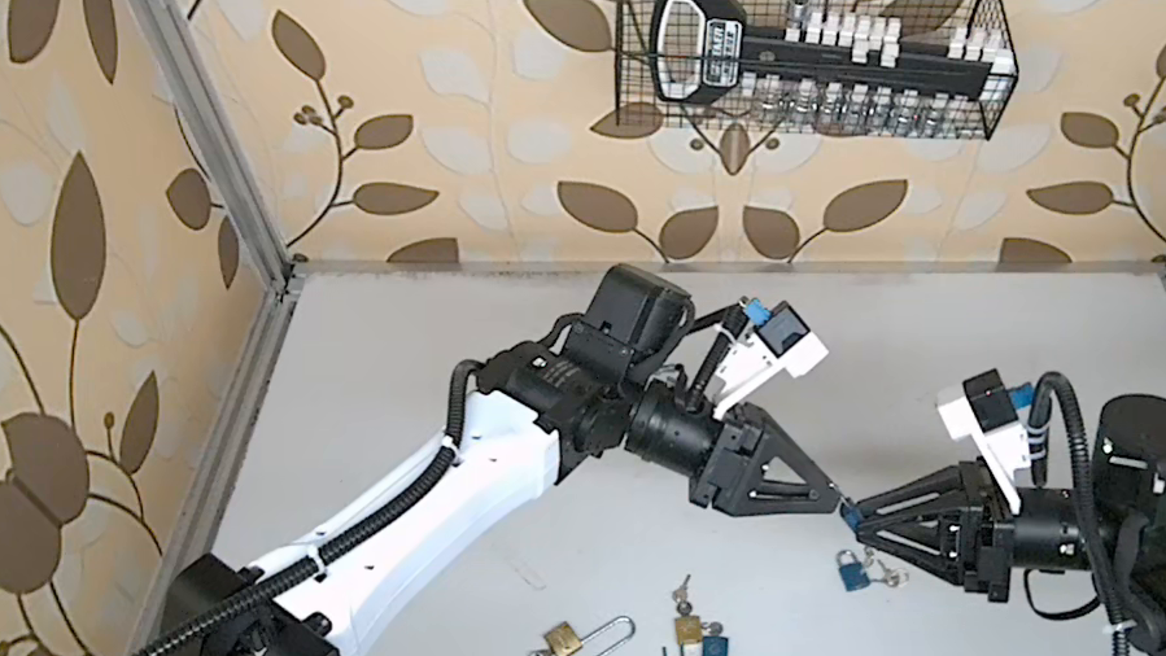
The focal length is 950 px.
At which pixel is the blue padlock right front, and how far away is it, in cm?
(851, 576), 95.3 cm
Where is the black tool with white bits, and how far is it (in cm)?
(706, 51), 86.3 cm
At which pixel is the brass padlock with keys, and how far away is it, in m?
(688, 628), 0.915 m
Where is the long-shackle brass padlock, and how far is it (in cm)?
(562, 641), 91.0 cm
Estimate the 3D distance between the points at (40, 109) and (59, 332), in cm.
19.7
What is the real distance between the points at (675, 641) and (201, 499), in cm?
56.8
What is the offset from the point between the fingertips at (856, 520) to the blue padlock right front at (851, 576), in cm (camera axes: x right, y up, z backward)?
4.4, -9.7, -25.7
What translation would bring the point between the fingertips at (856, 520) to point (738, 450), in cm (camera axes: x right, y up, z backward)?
-8.9, 5.5, 4.6
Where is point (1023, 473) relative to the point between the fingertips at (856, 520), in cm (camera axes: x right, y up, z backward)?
10.9, 3.8, 3.6
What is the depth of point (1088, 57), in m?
1.034
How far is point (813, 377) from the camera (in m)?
0.661
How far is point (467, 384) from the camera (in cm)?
57.6
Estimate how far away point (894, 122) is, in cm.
90.4
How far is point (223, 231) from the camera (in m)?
1.155
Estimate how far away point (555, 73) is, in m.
1.029
